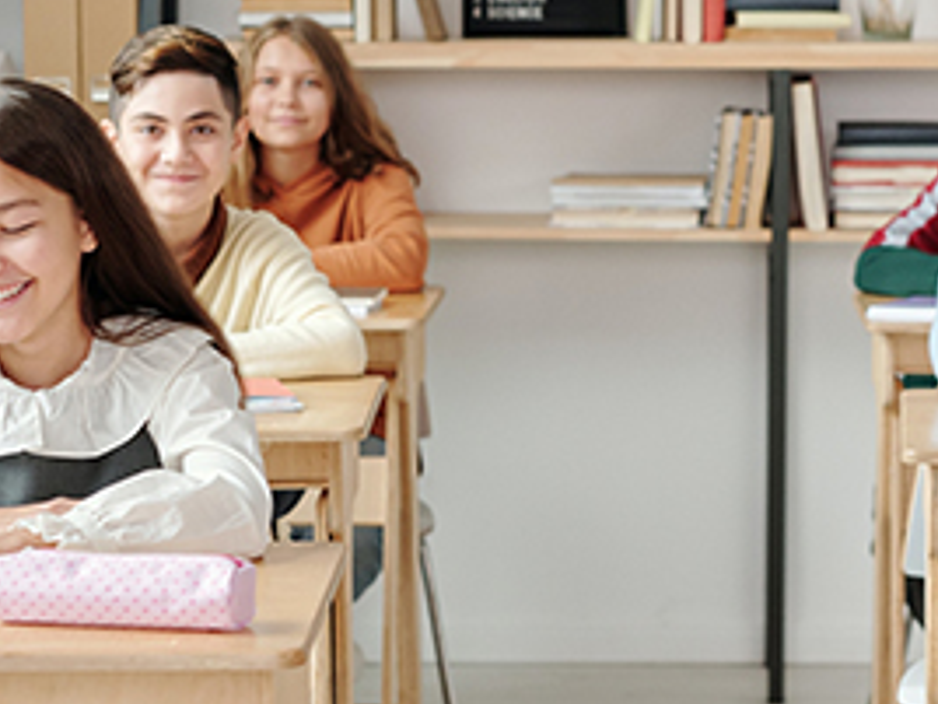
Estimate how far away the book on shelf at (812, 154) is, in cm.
401.6
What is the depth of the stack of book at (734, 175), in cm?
401.2
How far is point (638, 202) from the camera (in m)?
4.023
